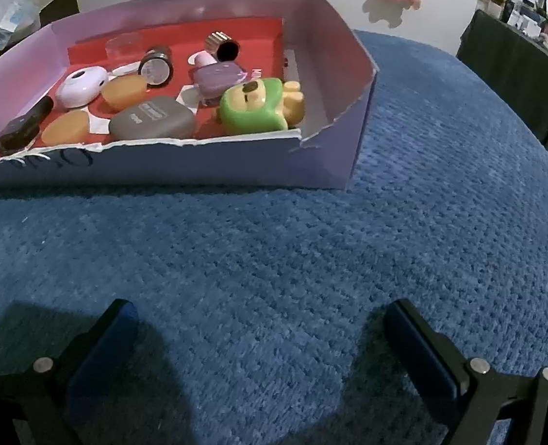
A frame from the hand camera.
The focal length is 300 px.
(1) Which is at a greater distance from the camera, the point at (306, 427) or the point at (483, 57)?
Solution: The point at (483, 57).
(2) Of the two, the point at (353, 87) and the point at (383, 8), which one is farther back?
Solution: The point at (383, 8).
(3) How much distance lies between the point at (483, 57) and the point at (353, 87), point to point? Report lengths in m.
Solution: 1.355 m.
(4) Identify the one closer to the camera: the point at (326, 259) or the point at (412, 207).
Solution: The point at (326, 259).
(5) Depth reading at the point at (91, 245)? Report lengths in m.
Solution: 0.127 m.
